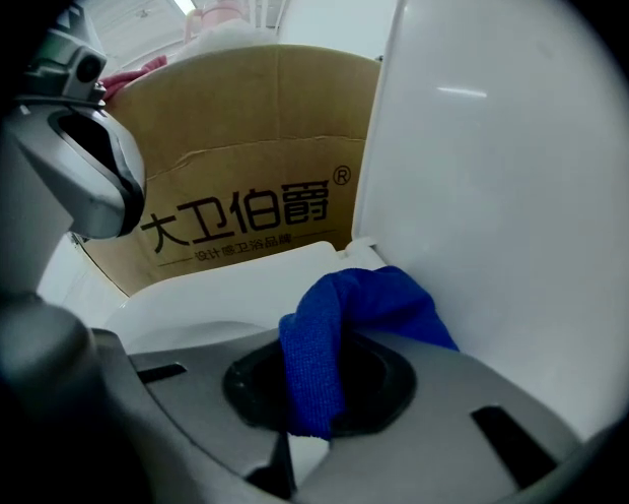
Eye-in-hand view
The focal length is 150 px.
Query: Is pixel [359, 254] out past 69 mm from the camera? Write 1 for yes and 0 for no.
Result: 1
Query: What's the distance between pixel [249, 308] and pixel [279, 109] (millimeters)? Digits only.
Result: 246
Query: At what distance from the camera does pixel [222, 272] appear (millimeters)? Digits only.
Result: 171
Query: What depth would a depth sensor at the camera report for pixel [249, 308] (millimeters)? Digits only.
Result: 144
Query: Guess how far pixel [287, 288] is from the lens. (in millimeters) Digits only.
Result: 156
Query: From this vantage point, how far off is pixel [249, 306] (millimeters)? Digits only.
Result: 146
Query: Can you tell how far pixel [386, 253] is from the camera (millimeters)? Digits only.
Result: 149
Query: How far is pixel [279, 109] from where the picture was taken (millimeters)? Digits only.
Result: 156
